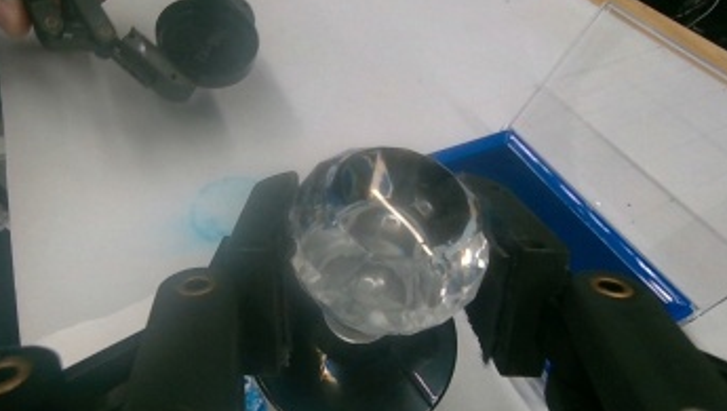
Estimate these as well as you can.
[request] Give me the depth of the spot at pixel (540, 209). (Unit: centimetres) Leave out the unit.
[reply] 25
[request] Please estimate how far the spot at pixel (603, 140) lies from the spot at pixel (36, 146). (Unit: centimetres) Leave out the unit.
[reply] 36
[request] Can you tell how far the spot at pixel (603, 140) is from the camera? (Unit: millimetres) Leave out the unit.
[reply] 315
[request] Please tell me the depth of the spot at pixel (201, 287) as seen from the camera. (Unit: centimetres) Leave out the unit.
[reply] 7
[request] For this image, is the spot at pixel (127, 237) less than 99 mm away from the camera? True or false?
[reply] False.
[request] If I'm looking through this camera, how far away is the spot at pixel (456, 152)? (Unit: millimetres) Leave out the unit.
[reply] 266
